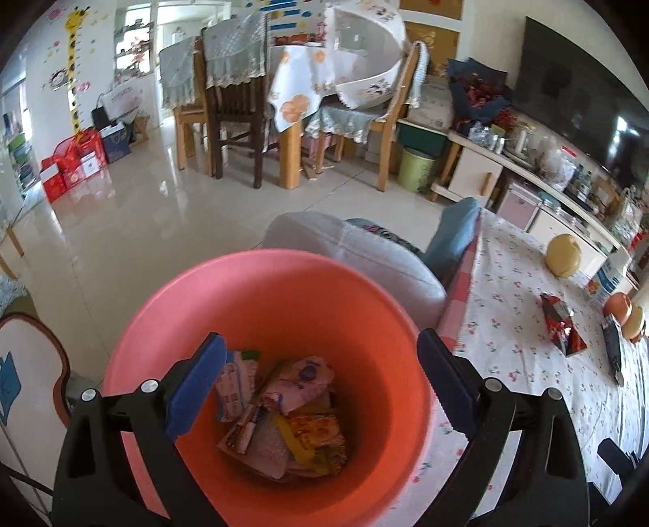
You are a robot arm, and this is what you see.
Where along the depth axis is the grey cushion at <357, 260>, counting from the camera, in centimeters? roughly 28.5 centimeters
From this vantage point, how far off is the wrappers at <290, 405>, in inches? roughly 8.8 inches
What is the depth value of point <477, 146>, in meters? roughly 1.007 meters
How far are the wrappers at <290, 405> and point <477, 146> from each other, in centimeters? roughly 138.6 centimeters
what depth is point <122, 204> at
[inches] roughly 46.9 inches
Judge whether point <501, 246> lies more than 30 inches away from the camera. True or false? false
